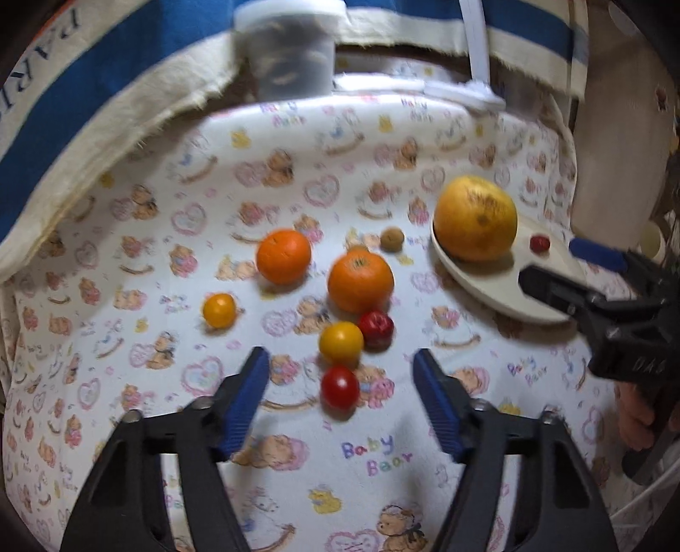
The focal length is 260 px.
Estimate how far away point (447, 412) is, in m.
0.07
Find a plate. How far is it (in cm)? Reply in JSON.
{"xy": [492, 282], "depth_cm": 21.8}
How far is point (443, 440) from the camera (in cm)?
7.3
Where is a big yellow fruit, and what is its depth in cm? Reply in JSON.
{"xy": [475, 215], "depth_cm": 19.5}
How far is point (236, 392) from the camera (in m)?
0.08
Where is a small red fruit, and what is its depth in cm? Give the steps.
Pixel: (338, 382)
Endpoints: (320, 388), (359, 388)
Size in pixels = 359 − 320 = 39 px
Real size ≈ 2.3 cm
Distance = focal length × real size / size in pixels = 260 × 2.3 / 39 = 15.3 cm
